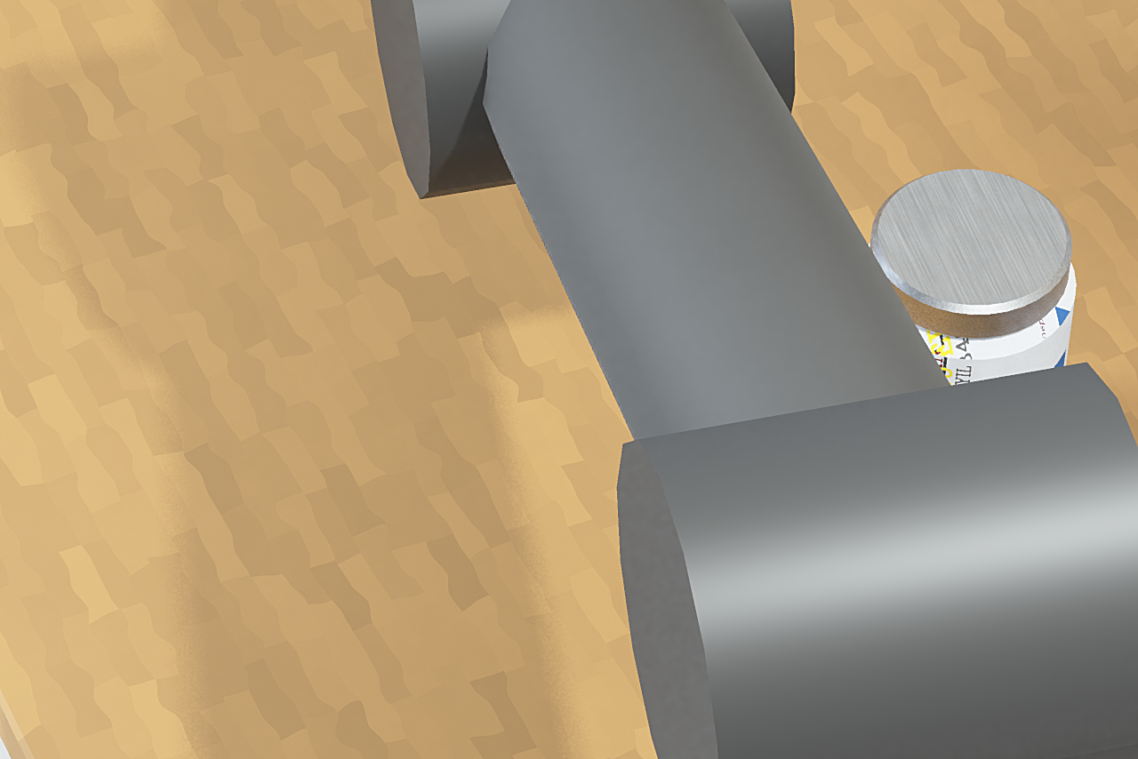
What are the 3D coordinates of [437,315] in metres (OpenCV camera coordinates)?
(-0.045, -0.022, 1.495)

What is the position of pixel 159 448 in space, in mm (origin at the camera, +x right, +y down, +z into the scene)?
(-138, 23, 1454)

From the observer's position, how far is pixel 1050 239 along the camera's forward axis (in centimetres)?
136.9

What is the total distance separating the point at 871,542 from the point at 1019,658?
4.2cm

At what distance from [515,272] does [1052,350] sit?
220 millimetres

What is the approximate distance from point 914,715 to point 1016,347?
417 millimetres

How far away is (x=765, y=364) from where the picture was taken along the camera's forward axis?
1.032m

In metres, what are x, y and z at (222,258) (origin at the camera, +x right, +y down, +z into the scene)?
(-0.121, -0.043, 1.513)

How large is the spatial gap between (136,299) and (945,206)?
0.976 ft

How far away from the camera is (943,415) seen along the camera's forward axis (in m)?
0.984

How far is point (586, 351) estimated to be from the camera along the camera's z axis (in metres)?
1.484

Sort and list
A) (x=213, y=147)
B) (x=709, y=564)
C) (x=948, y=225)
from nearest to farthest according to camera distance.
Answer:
(x=709, y=564), (x=948, y=225), (x=213, y=147)

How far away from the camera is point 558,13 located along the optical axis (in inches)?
47.02

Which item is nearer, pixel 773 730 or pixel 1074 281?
pixel 773 730

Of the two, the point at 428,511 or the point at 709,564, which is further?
the point at 428,511

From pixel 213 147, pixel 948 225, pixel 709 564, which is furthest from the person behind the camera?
pixel 213 147

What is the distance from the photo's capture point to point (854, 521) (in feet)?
3.149

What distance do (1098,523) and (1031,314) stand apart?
1.302 ft

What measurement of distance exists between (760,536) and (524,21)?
0.286 metres

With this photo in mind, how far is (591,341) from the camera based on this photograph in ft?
3.682

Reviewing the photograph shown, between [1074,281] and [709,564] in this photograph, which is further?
[1074,281]

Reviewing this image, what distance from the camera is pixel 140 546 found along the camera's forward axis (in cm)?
142.5

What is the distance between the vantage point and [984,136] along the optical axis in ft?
5.099
